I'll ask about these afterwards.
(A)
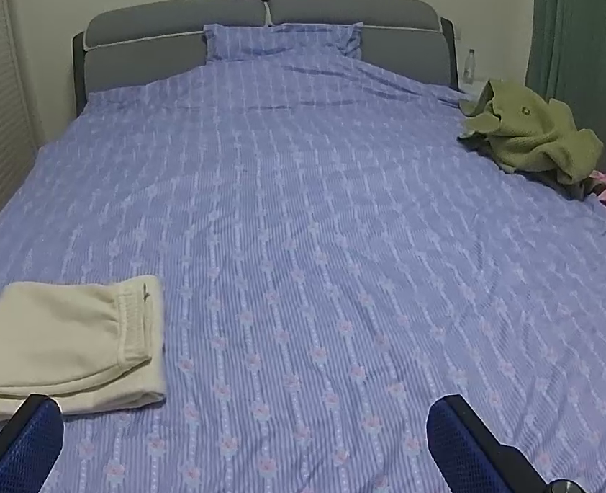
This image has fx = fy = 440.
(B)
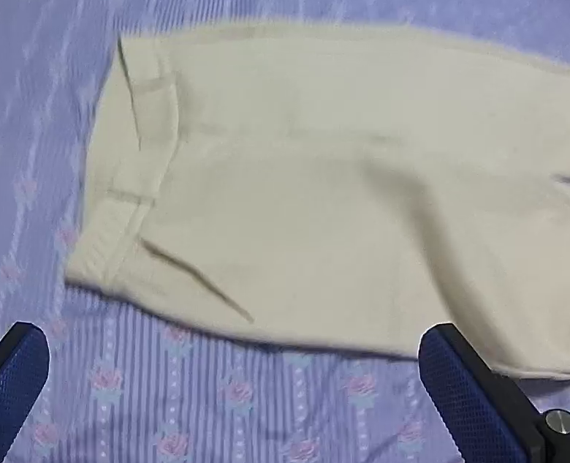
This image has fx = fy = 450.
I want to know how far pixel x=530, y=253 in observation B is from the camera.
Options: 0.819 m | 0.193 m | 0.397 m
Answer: 0.397 m
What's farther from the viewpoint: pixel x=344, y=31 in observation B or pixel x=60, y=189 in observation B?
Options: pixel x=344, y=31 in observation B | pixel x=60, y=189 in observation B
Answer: pixel x=344, y=31 in observation B
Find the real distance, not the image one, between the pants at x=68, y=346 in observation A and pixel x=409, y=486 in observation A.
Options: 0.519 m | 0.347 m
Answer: 0.519 m
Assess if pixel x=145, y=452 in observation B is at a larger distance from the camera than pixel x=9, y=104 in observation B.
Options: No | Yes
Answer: No
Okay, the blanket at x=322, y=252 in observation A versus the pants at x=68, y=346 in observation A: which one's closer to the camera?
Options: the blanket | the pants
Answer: the pants
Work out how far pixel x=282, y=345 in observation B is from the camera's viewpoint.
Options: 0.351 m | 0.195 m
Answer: 0.351 m
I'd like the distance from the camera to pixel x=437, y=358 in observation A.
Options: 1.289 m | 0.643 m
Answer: 0.643 m
